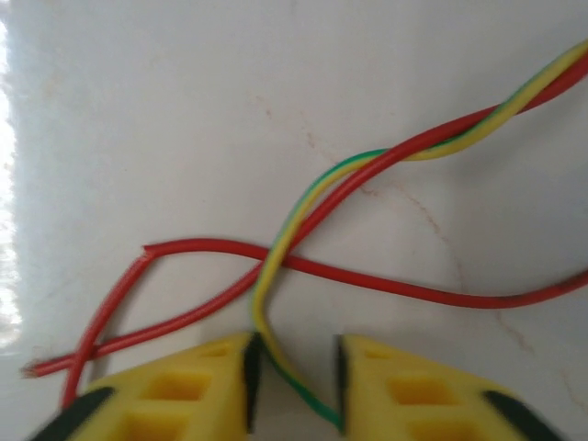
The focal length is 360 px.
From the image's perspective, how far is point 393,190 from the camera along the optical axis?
91mm

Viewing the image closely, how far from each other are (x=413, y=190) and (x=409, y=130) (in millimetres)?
15

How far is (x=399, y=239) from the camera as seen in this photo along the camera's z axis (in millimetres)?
93

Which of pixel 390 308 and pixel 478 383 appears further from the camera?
pixel 390 308

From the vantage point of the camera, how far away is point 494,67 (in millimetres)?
91

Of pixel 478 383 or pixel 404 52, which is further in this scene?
pixel 404 52

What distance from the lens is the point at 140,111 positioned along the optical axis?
83 millimetres

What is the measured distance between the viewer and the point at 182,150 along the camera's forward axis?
3.33 inches

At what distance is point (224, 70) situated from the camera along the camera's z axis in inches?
3.30

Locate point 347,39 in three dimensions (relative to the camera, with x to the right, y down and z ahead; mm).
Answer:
(13, -44, 86)

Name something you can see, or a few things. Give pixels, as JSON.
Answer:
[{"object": "red cable", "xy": [386, 285]}, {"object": "yellow-green cable", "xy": [276, 266]}]

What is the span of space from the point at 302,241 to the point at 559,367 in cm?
8.4

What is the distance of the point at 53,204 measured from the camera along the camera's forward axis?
83 millimetres

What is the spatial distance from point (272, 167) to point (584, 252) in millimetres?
90

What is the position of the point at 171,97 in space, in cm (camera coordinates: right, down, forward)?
(-2.8, -2.8, 8.3)

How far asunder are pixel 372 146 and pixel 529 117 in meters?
0.043

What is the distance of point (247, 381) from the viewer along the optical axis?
0.083 metres
